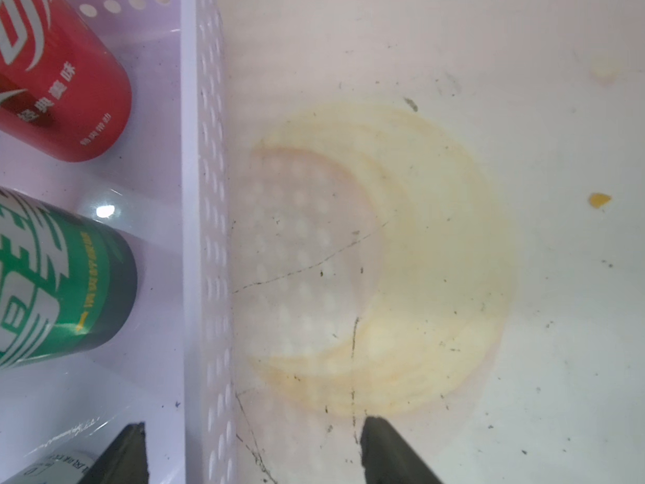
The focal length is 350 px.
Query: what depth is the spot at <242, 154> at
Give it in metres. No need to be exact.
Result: I'd estimate 0.19 metres.
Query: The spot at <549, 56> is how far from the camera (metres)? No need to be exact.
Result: Somewhere near 0.20 metres.
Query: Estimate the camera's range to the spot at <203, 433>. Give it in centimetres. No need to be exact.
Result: Maybe 10 centimetres.
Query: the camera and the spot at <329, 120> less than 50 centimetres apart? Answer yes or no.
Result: yes
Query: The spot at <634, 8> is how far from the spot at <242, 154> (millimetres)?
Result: My estimate is 207 millimetres.
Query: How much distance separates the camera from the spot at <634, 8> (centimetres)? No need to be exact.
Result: The camera is 21 centimetres from the spot at <634, 8>.
